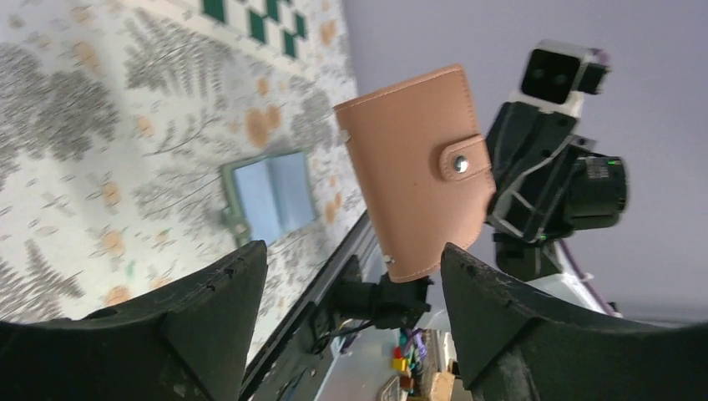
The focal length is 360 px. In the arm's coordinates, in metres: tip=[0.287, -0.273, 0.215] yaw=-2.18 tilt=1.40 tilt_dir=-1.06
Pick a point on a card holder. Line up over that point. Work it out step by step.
Card holder: pixel (417, 146)
Where the gripper would land: (48, 259)
Error right in the picture ≈ 0.039 m
Error up in the picture ≈ 0.056 m
Picture right, in the arm's axes = (cos(yaw), sin(yaw)) = (cos(-2.18), sin(-2.18)) = (-0.572, -0.820)
Picture up, in the arm's axes = (-sin(yaw), cos(yaw)) = (0.820, -0.572)
Move = error right × picture right + error up × picture up = 0.039 × (-0.572, -0.820) + 0.056 × (0.820, -0.572) = (0.024, -0.064) m
New position = tip + move = (0.287, -0.273) + (0.024, -0.064) = (0.311, -0.337) m
Length of the move = √(0.024² + (-0.064)²) = 0.068 m
Already lined up (within 0.02 m)? 0.068 ≥ 0.02, so no
